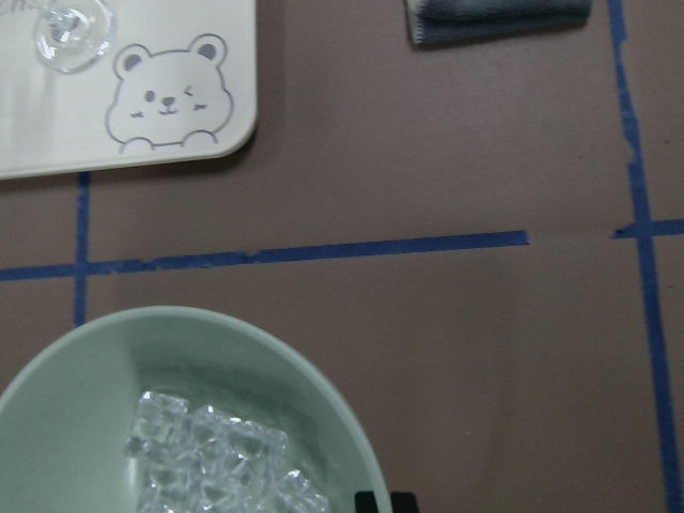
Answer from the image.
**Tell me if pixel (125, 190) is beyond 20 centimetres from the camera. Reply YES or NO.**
YES

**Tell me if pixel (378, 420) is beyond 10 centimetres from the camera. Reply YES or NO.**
YES

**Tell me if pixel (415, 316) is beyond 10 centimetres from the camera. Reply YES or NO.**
YES

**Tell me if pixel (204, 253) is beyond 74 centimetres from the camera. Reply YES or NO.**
NO

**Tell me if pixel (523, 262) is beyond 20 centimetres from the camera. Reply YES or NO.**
YES

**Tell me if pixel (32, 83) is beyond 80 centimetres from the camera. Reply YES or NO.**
NO

